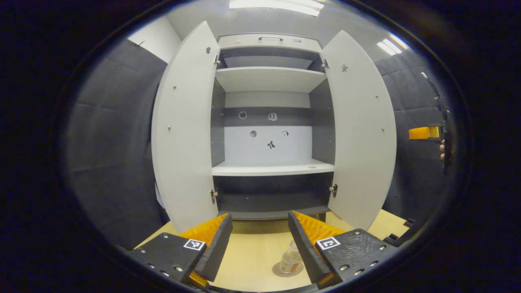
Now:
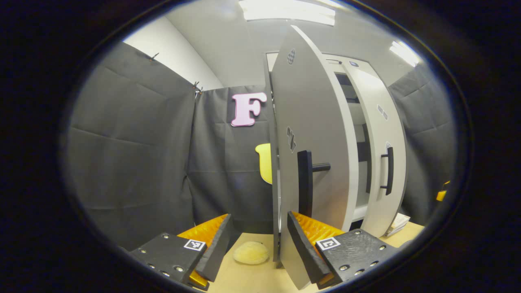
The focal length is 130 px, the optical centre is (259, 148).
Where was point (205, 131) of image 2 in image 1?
hidden
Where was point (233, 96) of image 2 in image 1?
hidden
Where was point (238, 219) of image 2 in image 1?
hidden
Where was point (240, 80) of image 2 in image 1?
hidden
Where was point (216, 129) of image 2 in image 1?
hidden
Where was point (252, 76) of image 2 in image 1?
hidden
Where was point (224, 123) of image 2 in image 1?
hidden
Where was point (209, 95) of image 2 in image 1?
hidden
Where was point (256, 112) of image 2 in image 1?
hidden
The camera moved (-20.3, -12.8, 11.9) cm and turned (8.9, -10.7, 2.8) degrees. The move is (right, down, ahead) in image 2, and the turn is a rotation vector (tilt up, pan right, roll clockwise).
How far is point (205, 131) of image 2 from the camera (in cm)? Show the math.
In image 1: hidden, so can't triangulate
Estimated depth ≈ 91.6 cm
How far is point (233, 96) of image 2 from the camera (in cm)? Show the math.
In image 1: hidden, so can't triangulate
Estimated depth ≈ 100.6 cm
